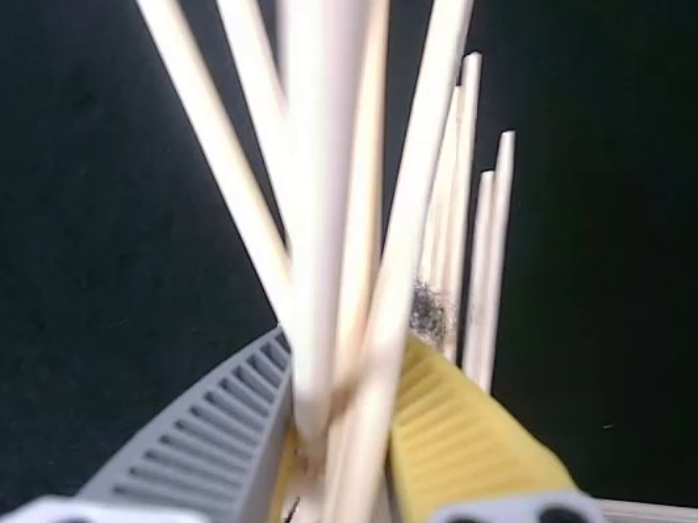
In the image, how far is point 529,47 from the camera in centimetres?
25.2

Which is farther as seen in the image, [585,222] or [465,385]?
[585,222]

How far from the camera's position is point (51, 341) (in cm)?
26.0

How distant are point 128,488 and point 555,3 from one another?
250 millimetres

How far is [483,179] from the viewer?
0.252 m

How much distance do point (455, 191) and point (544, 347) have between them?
0.252 feet

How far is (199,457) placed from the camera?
0.299 feet

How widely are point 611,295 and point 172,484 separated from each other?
0.216m

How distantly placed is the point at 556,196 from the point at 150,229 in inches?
6.89

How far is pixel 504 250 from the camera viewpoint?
0.252 m

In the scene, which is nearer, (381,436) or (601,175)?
(381,436)

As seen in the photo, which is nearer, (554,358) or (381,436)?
(381,436)

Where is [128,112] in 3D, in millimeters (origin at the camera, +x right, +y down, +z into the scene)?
(-95, -64, 259)

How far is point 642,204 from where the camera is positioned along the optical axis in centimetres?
25.1

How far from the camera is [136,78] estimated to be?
0.259 metres

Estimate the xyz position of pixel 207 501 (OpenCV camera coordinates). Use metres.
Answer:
(-0.020, 0.033, 0.084)

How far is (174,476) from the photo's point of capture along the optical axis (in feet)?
0.285

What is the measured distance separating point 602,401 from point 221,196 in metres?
0.185

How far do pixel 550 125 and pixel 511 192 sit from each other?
0.033 m

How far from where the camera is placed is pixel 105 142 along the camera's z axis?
259mm

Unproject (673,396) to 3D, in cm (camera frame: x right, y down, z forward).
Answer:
(13.8, 5.7, 25.1)
